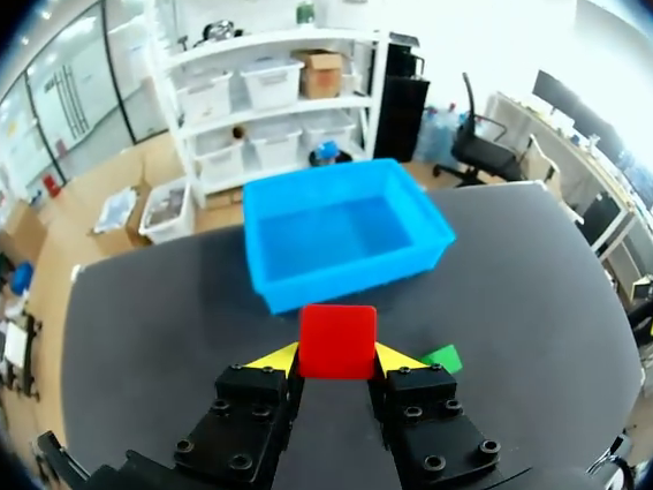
measured depth of the red cube near 338,340 - 0.09 meters
pixel 210,219 z distance from camera - 1.40 meters
nearest pick (pixel 189,172, pixel 361,151) - pixel 189,172
distance the red cube near 338,340 to pixel 210,219 - 1.51 meters
